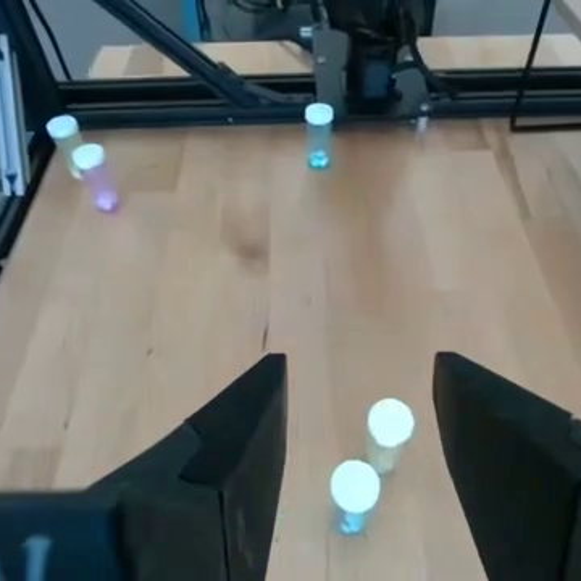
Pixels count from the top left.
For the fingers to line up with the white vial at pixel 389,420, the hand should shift 2.9 cm right.
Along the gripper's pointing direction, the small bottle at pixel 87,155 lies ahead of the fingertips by 38.4 cm.
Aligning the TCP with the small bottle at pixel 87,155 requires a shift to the left.
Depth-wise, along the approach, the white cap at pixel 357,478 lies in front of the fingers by 13.4 cm.
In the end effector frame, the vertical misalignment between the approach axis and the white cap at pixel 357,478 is 14.4 cm down.
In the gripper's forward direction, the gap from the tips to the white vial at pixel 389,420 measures 16.4 cm.
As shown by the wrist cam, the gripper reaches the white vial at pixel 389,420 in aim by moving down.
